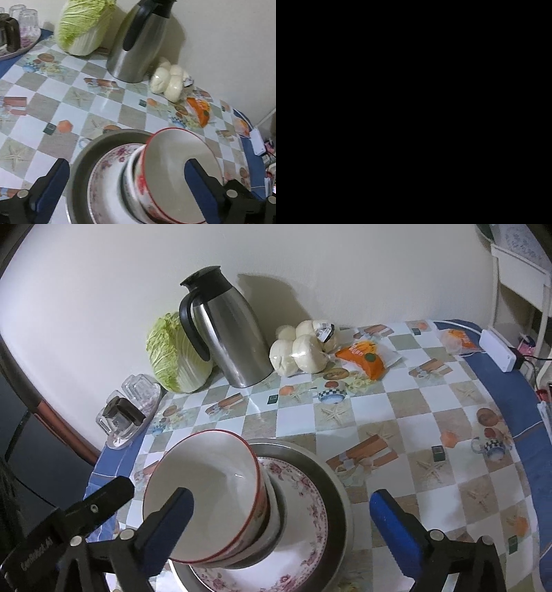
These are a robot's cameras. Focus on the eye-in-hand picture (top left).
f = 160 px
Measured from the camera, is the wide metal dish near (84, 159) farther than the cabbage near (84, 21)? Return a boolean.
false

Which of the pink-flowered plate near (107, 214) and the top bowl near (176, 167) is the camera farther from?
the pink-flowered plate

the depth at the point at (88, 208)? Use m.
Depth: 0.173 m.

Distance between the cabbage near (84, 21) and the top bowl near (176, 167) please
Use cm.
About 37.7 cm, straight-line.

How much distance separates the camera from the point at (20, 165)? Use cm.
Looks like 20.9 cm.

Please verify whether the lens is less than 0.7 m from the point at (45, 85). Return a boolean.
true

